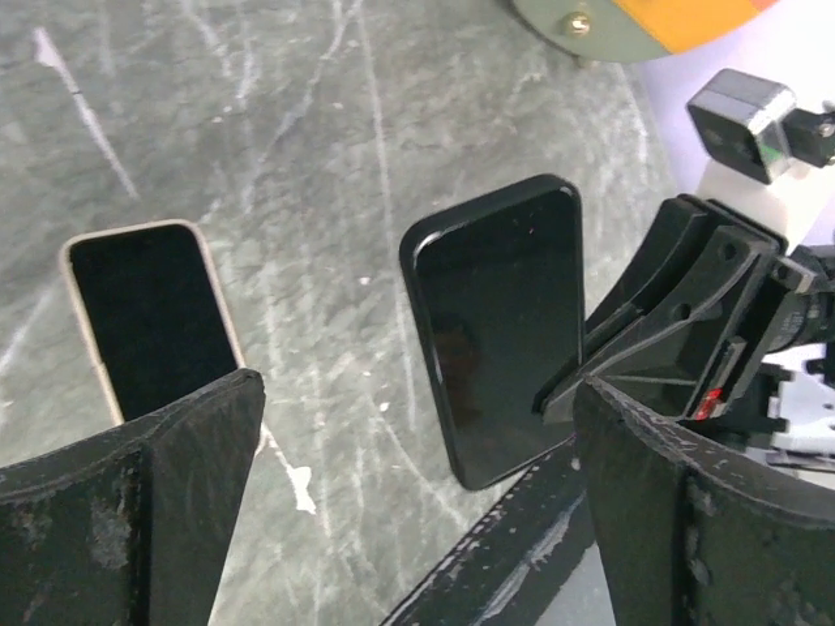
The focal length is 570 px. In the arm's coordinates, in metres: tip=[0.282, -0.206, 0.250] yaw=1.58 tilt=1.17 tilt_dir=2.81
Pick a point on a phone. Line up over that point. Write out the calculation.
Phone: at (138, 268)
Spot straight below the gripper: (181, 395)
Error right in the picture ≈ -0.032 m
Error up in the picture ≈ 0.069 m
Picture right, in the arm's axes = (cos(yaw), sin(yaw)) = (cos(1.58), sin(1.58)) = (-0.009, 1.000)
Picture up, in the arm's axes = (-sin(yaw), cos(yaw)) = (-1.000, -0.009)
Move = error right × picture right + error up × picture up = -0.032 × (-0.009, 1.000) + 0.069 × (-1.000, -0.009) = (-0.069, -0.033) m
Goal = tip + move = (0.282, -0.206) + (-0.069, -0.033) = (0.213, -0.239) m
Length of the move = √((-0.069)² + (-0.033)²) = 0.076 m
Lined up already (within 0.02 m)? 0.076 ≥ 0.02, so no
